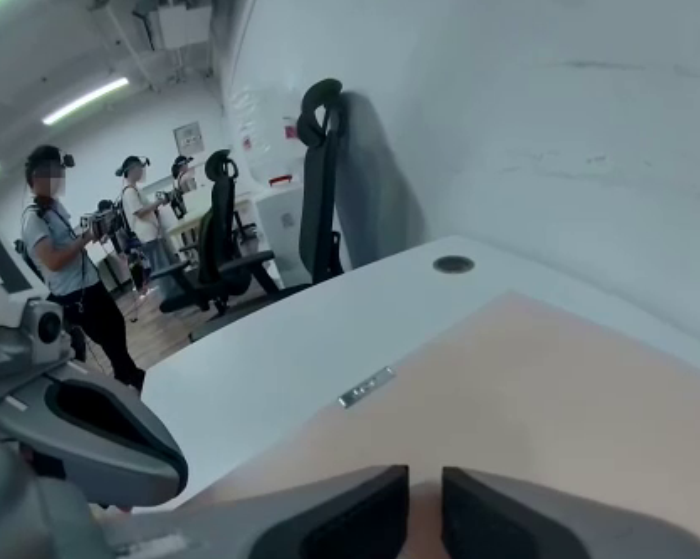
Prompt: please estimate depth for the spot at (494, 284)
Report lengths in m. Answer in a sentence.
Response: The picture puts the spot at (494, 284) at a depth of 0.313 m.

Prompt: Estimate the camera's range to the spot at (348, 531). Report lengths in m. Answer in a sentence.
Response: The estimated depth of the spot at (348, 531) from the camera is 0.053 m.

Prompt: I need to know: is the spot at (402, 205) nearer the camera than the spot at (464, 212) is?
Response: no

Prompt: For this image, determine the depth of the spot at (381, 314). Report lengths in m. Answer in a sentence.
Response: Seen from the camera, the spot at (381, 314) lies at a depth of 0.312 m.

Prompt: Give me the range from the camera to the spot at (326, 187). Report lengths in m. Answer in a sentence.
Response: The spot at (326, 187) is at a depth of 0.646 m.

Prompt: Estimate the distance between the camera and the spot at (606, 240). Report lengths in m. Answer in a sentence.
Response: The spot at (606, 240) lies at roughly 0.235 m from the camera.

